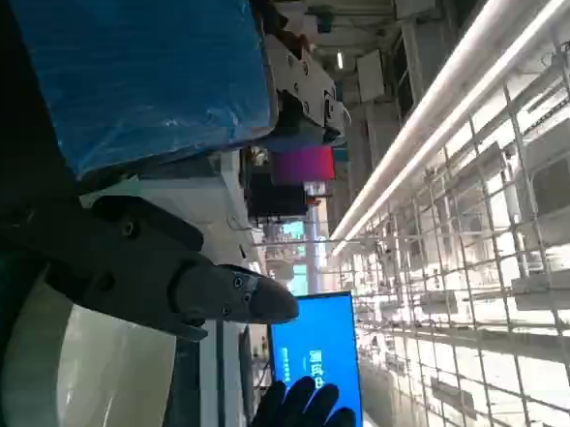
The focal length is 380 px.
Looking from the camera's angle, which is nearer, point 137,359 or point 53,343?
point 53,343

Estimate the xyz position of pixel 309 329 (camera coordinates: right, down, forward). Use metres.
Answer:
(0.095, 0.456, 1.479)

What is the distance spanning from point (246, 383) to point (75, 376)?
1.20m

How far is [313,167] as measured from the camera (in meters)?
2.08

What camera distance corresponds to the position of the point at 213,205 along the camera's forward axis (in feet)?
6.89

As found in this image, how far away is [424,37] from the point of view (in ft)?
14.16

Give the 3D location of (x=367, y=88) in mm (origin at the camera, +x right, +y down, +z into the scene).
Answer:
(1153, -1749, 5360)

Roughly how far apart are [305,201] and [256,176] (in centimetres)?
31.7

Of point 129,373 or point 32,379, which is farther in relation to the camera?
point 129,373

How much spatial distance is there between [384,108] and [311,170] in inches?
151.09

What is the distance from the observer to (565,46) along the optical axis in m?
2.79

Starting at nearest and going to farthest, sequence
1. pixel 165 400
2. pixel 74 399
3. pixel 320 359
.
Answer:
1. pixel 74 399
2. pixel 165 400
3. pixel 320 359

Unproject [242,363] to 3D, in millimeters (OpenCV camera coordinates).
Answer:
(-159, 559, 1397)

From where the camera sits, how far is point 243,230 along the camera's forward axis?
252.0cm

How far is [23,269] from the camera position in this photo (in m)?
0.27

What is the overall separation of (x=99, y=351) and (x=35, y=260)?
138 mm

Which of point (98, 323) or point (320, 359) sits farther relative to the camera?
point (320, 359)

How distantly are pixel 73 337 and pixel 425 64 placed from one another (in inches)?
183.19

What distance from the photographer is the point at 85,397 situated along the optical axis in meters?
0.34

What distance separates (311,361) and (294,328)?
0.14 m

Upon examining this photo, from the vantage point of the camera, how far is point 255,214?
7.318 ft

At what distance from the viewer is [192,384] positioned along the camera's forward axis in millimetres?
1401

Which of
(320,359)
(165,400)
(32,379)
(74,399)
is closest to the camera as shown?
(32,379)
